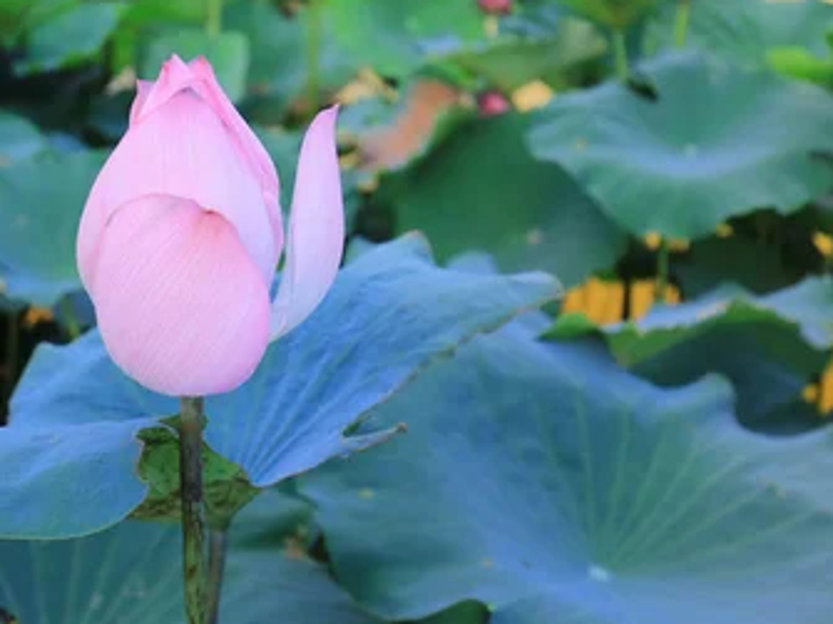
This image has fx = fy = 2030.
The segment joining the surface at x=227, y=483 and the lotus flower at x=205, y=237 has a length of 101 millimetres.
A straight line from the surface at x=617, y=394 to the large lotus leaf at x=302, y=366 would be 241 millimetres long.
As the crow flies, the surface at x=590, y=371 to the surface at x=307, y=384 is 243 millimetres.
The lotus flower at x=205, y=237 is at a depth of 740 millimetres.
The z-distance from the camera to the large lotus leaf at x=302, y=366 is 807 millimetres.
In this image, the depth of the surface at x=590, y=371 is roughly 1002 millimetres.
The camera is separated from the surface at x=227, y=483 by 774 millimetres.
In camera coordinates, the surface at x=307, y=384 has a depth of 802 millimetres.
